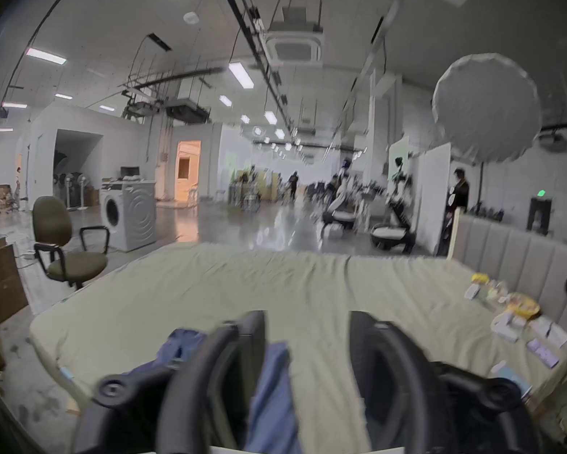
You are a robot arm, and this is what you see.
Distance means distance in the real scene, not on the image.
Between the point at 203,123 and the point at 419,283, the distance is 814 cm.
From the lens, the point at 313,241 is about 351 cm away.
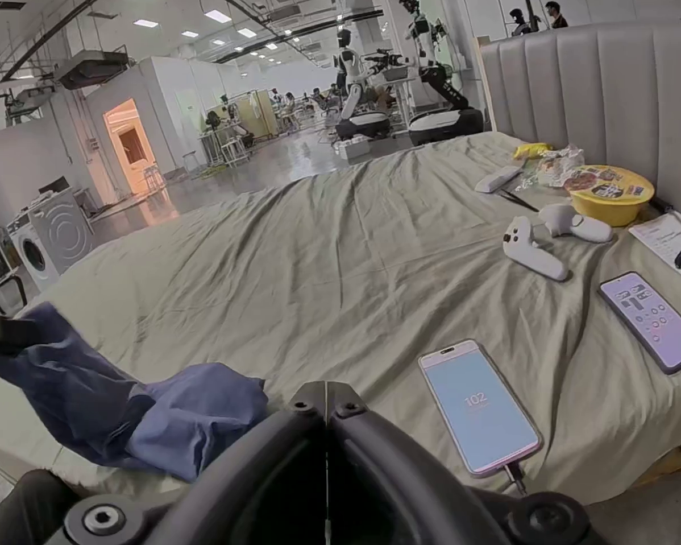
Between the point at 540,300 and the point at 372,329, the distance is 23 cm.
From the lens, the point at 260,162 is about 518 cm away.
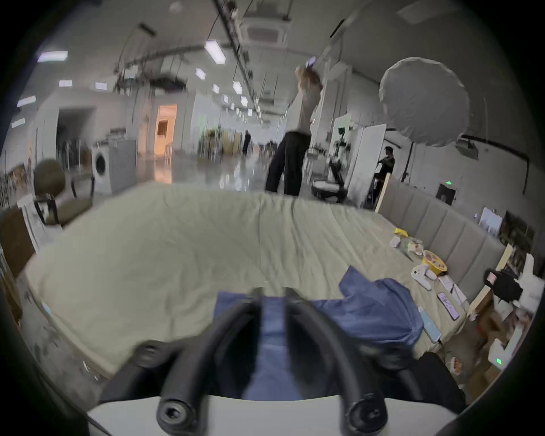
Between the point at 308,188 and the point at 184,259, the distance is 366 cm.
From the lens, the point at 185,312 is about 28 cm away.
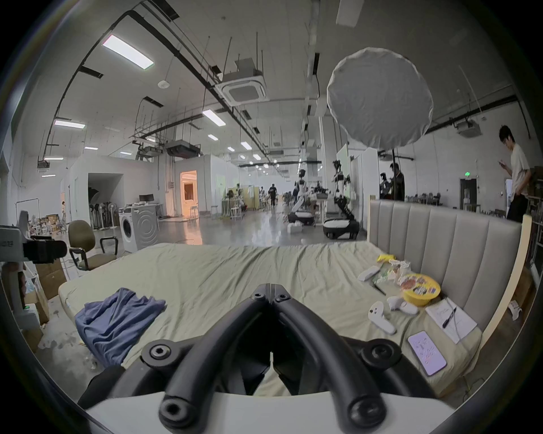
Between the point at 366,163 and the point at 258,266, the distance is 316 cm.
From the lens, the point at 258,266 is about 88 cm away.
